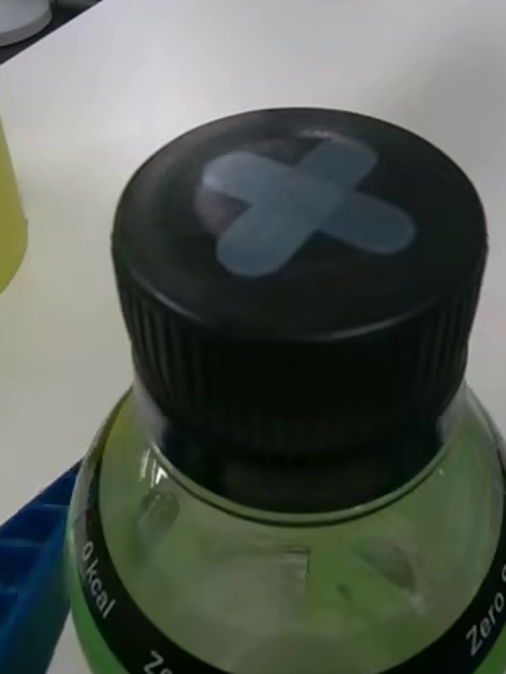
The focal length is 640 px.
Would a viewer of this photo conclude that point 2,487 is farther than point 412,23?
No

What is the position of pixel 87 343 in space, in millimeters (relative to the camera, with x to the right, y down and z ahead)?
(-79, 3, 316)

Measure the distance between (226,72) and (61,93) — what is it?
12.6cm

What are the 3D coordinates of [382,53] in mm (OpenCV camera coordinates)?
(106, -234, 504)

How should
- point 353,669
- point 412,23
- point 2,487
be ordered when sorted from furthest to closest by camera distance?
point 412,23
point 2,487
point 353,669

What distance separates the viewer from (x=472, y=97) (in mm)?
452

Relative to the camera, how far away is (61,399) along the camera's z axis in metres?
0.295

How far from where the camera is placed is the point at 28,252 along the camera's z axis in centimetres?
36.2

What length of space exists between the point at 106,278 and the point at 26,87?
23.6cm

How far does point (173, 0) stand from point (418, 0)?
23.2 centimetres

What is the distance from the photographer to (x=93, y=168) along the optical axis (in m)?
0.413

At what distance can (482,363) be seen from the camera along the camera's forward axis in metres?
0.292

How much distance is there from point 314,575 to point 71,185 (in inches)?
14.09

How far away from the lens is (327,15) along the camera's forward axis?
557mm

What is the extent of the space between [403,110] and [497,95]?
0.075 m

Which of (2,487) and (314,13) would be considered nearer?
(2,487)

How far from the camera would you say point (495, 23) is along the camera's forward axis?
1.748 feet

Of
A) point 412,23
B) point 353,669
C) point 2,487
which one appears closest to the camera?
point 353,669

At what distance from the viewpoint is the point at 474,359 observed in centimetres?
29.4

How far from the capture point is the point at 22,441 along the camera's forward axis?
0.282 metres

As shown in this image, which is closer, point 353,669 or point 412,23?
point 353,669

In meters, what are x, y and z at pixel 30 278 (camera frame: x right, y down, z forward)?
(-0.118, -0.032, 0.348)

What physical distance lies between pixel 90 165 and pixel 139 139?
41 mm
